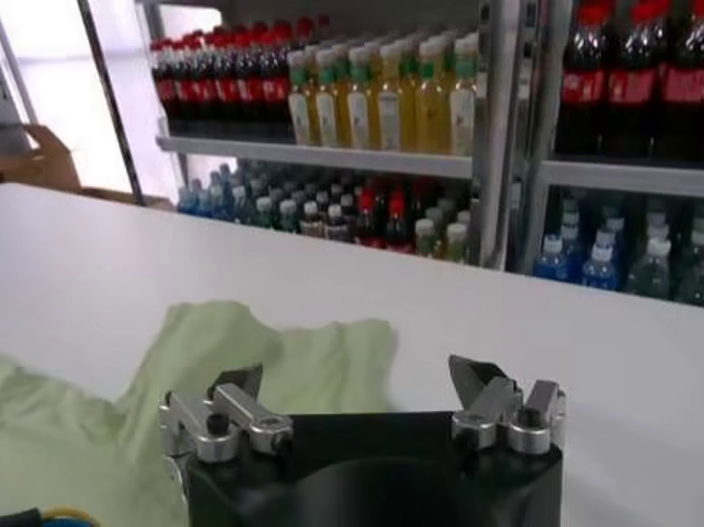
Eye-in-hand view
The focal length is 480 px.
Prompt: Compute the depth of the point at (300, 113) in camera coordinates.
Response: It's about 102.9 centimeters away.

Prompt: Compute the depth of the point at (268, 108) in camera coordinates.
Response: It's about 107.7 centimeters away.

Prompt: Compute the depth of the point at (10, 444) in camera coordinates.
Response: It's about 26.3 centimeters away.

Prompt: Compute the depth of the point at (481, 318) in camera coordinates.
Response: It's about 32.7 centimeters away.

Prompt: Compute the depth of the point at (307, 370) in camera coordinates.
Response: It's about 29.6 centimeters away.

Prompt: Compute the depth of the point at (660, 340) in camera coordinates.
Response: It's about 29.2 centimeters away.

